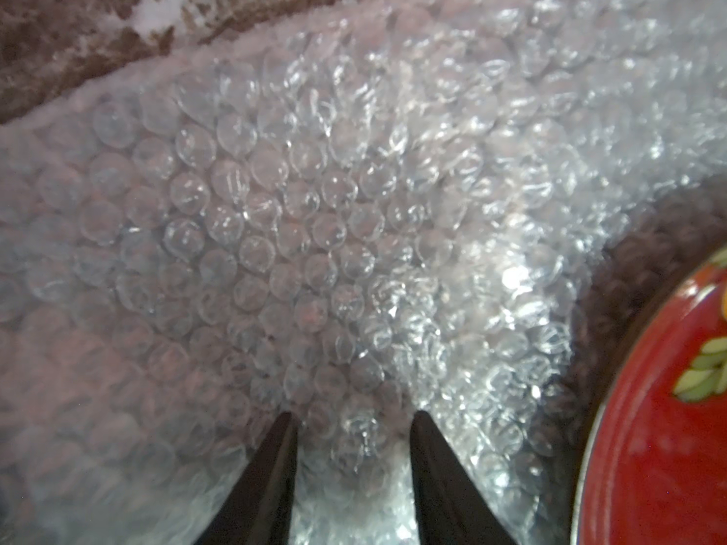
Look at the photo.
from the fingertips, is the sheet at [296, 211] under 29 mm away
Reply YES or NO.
NO
